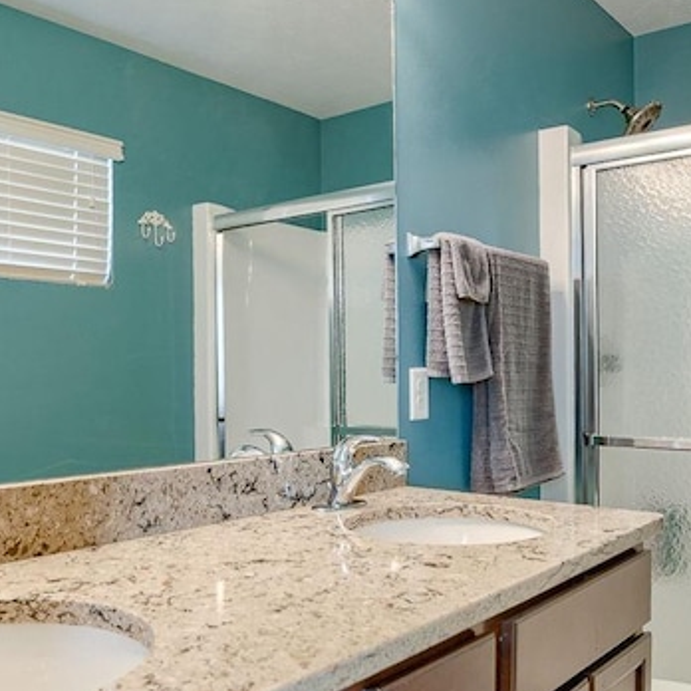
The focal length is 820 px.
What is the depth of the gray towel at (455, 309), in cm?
189.6
